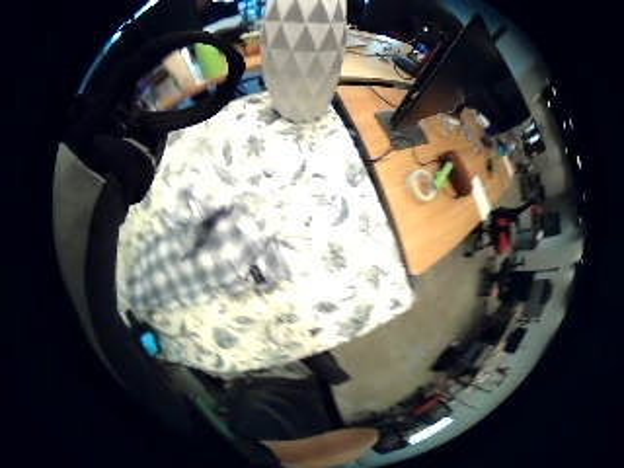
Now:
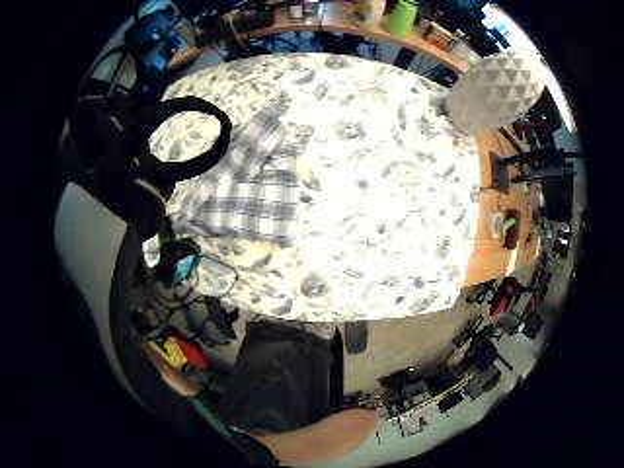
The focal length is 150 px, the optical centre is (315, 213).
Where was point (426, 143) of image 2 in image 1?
[258, 161]
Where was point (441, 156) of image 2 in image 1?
[282, 164]
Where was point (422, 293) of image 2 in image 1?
[341, 311]
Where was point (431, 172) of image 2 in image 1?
[274, 187]
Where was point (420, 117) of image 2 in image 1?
[247, 141]
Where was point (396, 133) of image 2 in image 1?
[224, 173]
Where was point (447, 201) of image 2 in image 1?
[311, 206]
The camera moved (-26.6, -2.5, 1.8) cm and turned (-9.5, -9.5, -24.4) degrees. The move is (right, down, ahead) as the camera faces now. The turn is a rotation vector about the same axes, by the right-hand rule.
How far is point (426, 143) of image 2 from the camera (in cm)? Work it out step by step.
Same point in image 1: (258, 161)
Lens distortion: too large to triangulate
Estimated depth ≈ 27.8 cm
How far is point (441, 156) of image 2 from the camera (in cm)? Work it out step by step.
Same point in image 1: (282, 164)
Lens distortion: too large to triangulate
Estimated depth ≈ 28.0 cm
